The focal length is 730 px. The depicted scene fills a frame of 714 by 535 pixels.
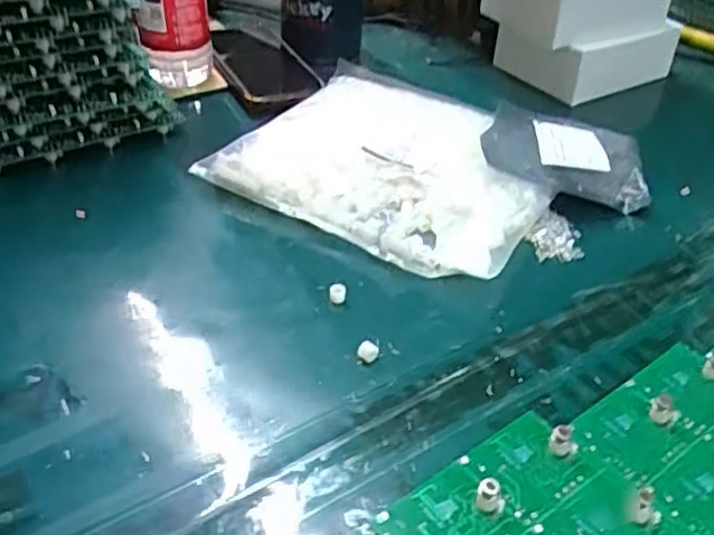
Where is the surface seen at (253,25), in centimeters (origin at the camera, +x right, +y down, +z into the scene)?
(-13.0, -30.5, 91.8)

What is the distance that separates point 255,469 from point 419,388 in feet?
0.324

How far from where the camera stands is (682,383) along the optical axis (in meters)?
0.392

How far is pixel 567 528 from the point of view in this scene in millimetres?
322

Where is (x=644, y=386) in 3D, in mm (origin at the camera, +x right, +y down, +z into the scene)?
(153, 64, 390)

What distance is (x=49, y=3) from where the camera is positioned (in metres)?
0.505

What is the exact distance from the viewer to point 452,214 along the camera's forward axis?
50.3cm

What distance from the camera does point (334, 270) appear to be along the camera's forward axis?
48.1cm

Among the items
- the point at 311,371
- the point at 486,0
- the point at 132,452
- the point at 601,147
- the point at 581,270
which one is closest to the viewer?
the point at 132,452

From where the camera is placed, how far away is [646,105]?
75.6 cm

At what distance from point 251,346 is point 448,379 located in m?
0.113

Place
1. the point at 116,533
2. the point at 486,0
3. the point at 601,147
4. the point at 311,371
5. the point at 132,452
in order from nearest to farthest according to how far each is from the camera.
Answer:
the point at 116,533 < the point at 132,452 < the point at 311,371 < the point at 601,147 < the point at 486,0

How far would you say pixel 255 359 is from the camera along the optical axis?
409mm

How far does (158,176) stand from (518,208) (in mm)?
268

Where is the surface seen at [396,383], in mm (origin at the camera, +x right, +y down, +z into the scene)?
(22, 64, 400)

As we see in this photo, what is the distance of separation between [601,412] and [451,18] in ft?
2.002

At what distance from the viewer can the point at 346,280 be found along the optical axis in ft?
1.514

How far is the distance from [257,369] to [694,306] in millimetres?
275

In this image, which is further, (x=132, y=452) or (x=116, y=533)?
(x=132, y=452)

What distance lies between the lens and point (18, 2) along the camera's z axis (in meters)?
0.486

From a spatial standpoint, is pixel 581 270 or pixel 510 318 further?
pixel 581 270

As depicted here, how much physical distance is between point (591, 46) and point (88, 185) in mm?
461
